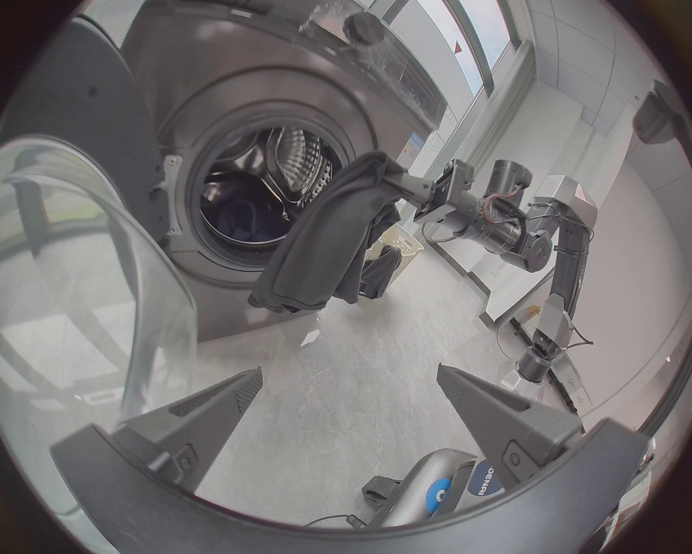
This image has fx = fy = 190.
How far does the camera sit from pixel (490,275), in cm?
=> 215.9 cm.
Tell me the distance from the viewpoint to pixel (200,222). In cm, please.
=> 25.3 cm.
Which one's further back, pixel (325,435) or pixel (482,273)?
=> Pixel (482,273).
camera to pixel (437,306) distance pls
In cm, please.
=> 124.3 cm.
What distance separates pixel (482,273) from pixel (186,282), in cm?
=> 293.9 cm.
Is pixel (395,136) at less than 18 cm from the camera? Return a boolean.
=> False
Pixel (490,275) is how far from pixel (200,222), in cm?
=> 292.9 cm.
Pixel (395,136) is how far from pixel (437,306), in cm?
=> 118.5 cm.
